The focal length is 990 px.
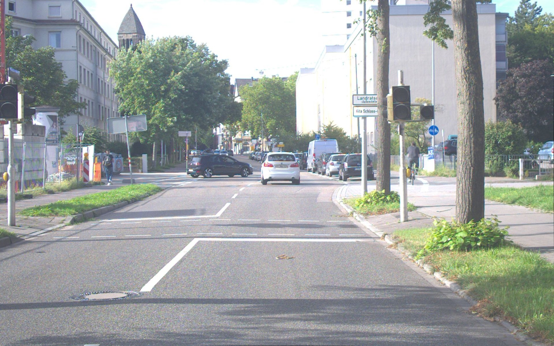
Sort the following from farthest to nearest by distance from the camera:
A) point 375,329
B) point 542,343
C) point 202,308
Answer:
point 202,308, point 375,329, point 542,343

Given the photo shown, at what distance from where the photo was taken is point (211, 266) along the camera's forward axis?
46.5 feet

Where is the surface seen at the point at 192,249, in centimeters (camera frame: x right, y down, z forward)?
(-141, 137, 1697)

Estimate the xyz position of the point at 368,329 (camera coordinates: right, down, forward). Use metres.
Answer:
(0.86, 1.45, 9.06)

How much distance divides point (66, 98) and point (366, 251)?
41963 millimetres

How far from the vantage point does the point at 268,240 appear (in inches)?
745

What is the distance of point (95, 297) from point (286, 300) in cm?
213

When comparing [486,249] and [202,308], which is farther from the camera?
[486,249]

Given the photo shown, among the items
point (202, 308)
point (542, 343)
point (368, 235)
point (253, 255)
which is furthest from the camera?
point (368, 235)

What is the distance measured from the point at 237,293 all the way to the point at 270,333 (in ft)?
8.43

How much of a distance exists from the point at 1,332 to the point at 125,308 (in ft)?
5.12

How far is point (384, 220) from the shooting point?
23.8m

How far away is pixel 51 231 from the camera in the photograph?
71.4ft

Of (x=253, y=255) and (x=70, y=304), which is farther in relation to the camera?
(x=253, y=255)

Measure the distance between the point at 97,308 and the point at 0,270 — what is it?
15.1ft

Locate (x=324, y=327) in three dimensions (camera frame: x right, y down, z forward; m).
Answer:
(0.45, 1.43, 8.99)

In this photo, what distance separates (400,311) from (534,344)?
6.98ft

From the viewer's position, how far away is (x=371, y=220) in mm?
23994

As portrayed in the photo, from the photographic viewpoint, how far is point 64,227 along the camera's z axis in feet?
76.9

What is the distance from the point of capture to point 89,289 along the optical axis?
39.1ft

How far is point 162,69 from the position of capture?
262ft

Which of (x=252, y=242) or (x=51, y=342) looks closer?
(x=51, y=342)

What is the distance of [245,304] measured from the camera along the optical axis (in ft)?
34.7
